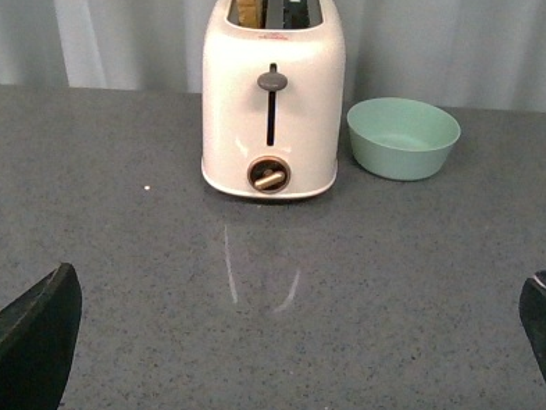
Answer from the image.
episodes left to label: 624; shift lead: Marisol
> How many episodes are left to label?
624 episodes
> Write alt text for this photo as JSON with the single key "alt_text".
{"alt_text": "Cream toaster beside a pale green bowl on a speckled grey countertop, seen from a gripper camera"}
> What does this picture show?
A cream toaster and a pale green bowl sit on a speckled grey surface in front of a light curtain, with dark gripper fingers at the lower edges.
> What depth would a depth sensor at the camera report for the green bowl at (x=403, y=136) in millimeters? No need to be exact.
657
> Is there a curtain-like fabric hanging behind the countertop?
Yes, a pale, curtain-like fabric hangs behind it.
> How far from the green bowl at (x=403, y=136) is the cream toaster at (x=274, y=95) in millimeters? No need to be exact.
249
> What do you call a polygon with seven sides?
A heptagon
